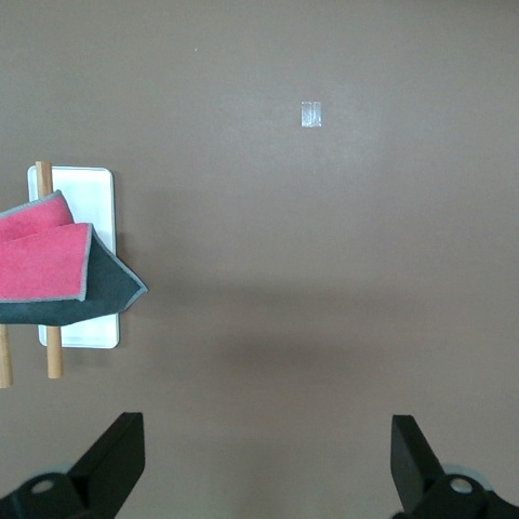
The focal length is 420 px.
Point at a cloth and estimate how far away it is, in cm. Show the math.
Location: (41, 269)
Edge pixels: (26, 204), (72, 322)
Span in the image = sqrt((72 - 26)^2 + (322 - 204)^2) = 127 px
Actual span ≈ 13.6 cm
Depth = focal length * actual span / span in the image = 420 * 13.6 / 127 = 45.0 cm
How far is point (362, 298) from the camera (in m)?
0.563
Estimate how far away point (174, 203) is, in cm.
54.3
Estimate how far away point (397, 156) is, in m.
0.533
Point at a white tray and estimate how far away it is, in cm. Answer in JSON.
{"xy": [84, 186], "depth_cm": 53.5}
